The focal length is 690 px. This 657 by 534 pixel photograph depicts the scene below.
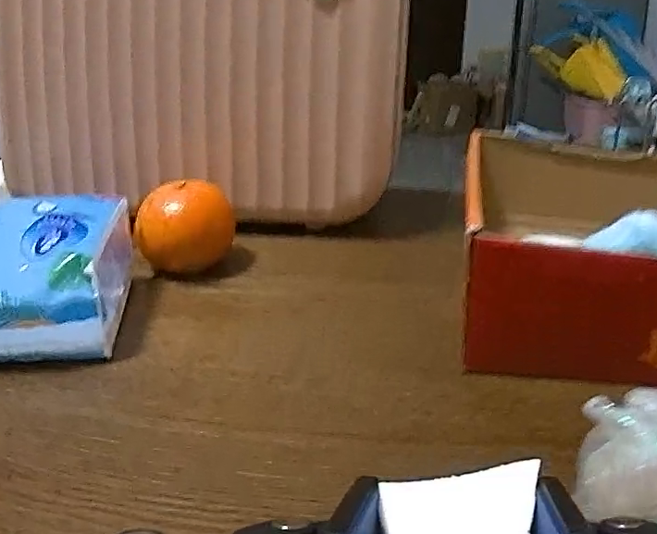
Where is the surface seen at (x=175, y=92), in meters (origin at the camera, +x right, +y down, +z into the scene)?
(-0.106, -0.117, 0.450)

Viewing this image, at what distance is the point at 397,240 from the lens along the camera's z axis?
1.567ft

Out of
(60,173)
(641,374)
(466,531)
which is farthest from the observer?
(60,173)

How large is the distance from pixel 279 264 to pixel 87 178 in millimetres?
165

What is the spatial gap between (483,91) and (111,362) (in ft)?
13.418

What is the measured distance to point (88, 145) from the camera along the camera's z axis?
47.2 centimetres

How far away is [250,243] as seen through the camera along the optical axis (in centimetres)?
47.4

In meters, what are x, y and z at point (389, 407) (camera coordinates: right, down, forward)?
(0.026, 0.061, 0.296)

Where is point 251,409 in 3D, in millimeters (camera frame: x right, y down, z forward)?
(-35, 61, 297)

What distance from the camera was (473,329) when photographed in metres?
0.309

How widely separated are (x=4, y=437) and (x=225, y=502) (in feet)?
0.370

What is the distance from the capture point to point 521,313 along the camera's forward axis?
30.1 centimetres

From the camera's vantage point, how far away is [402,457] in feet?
0.869

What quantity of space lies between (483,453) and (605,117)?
2.341 m

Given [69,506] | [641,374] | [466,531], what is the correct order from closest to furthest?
[466,531] < [69,506] < [641,374]

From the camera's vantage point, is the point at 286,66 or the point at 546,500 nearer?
the point at 546,500

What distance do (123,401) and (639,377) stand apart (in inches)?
9.52

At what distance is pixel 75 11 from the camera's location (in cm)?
43.5

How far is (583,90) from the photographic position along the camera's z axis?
2476 mm

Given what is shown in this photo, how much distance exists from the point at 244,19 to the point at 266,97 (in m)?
0.054

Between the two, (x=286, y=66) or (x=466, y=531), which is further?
(x=286, y=66)

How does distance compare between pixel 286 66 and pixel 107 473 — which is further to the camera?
pixel 286 66

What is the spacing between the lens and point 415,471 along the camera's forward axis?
0.842 ft
